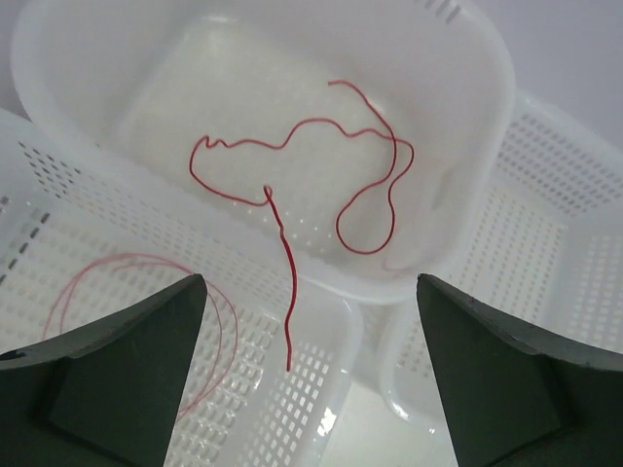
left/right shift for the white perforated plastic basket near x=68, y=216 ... 0.23 metres left
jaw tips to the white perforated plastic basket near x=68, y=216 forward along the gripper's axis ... 0.16 metres
